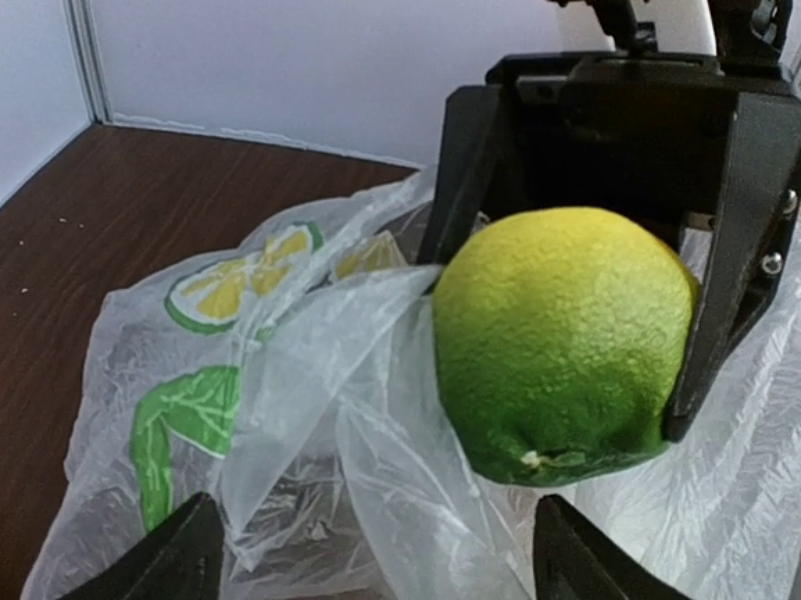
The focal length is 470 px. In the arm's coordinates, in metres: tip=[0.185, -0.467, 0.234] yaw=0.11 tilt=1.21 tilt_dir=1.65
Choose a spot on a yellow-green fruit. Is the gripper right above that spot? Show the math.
Yellow-green fruit: at (562, 307)
Going straight down, the gripper lands: below the picture
Error right in the picture ≈ 0.029 m
Error up in the picture ≈ 0.023 m
Picture right, in the arm's axes = (cos(yaw), sin(yaw)) = (cos(0.11), sin(0.11)) = (0.994, 0.110)
Picture up, in the arm's axes = (-sin(yaw), cos(yaw)) = (-0.110, 0.994)
Move = error right × picture right + error up × picture up = 0.029 × (0.994, 0.110) + 0.023 × (-0.110, 0.994) = (0.026, 0.026) m
Goal = tip + move = (0.185, -0.467) + (0.026, 0.026) = (0.211, -0.441) m
Distance to move = √(0.026² + 0.026²) = 0.037 m
Lined up (within 0.02 m)? 0.037 ≥ 0.02, so no
